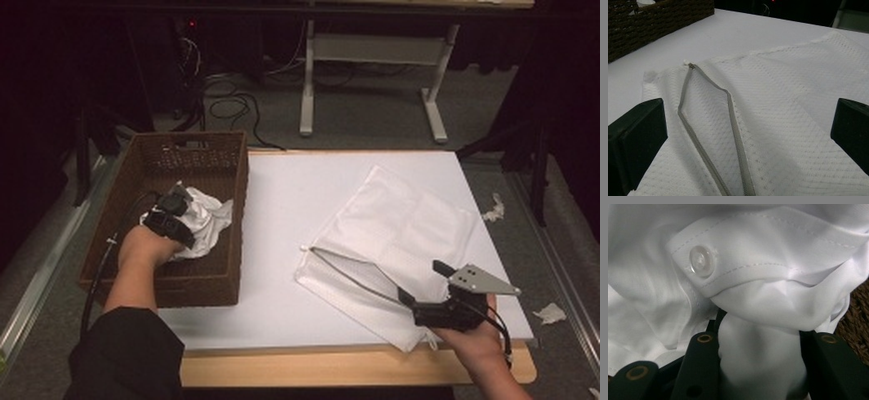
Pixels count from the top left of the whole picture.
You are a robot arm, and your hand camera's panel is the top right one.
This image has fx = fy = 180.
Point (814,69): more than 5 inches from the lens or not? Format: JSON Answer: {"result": true}
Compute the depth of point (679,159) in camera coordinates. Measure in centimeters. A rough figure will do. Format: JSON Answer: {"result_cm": 18}
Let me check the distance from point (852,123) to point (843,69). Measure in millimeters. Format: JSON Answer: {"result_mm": 238}
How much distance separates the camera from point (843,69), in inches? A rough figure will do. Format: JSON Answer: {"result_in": 11}
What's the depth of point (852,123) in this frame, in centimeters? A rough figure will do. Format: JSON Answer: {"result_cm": 8}
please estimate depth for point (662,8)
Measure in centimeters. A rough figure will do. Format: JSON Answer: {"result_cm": 37}
